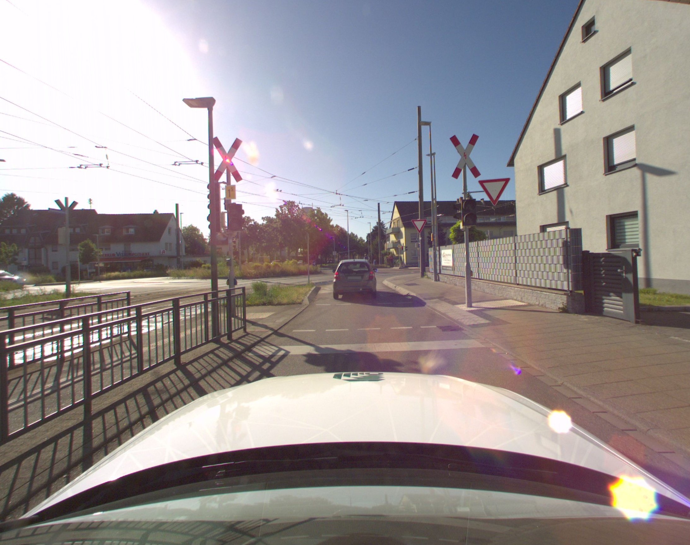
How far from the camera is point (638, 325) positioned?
5.51 m

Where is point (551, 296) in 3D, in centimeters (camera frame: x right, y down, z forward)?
(513, 57, 749)

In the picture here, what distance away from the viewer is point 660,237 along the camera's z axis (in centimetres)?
952

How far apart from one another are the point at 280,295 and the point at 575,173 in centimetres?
1334

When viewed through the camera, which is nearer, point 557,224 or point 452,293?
point 452,293

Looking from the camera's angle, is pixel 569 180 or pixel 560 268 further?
pixel 569 180

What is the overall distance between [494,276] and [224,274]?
21808 millimetres

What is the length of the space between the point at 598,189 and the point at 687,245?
3625 mm

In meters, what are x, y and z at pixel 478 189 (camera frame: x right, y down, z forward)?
(3.67, -2.25, 8.16)

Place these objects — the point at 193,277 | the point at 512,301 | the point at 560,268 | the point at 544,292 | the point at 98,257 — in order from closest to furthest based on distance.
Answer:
the point at 560,268, the point at 544,292, the point at 512,301, the point at 193,277, the point at 98,257

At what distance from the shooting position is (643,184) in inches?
389

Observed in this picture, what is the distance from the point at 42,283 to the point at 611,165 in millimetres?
52791

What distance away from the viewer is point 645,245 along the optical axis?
1001cm

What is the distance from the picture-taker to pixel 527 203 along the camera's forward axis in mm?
15541

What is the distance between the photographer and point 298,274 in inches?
1145

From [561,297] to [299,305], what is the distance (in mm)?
7444

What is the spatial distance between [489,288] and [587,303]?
3.94 meters

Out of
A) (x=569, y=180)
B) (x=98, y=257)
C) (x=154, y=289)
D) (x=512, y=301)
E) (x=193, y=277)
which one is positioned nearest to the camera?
(x=512, y=301)

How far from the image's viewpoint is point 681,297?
322 inches

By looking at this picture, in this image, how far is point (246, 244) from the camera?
61.7 m

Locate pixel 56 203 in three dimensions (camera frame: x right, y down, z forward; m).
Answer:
(-13.53, -3.22, 14.64)

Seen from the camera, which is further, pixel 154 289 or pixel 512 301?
pixel 154 289

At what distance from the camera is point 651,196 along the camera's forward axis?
9.65 m
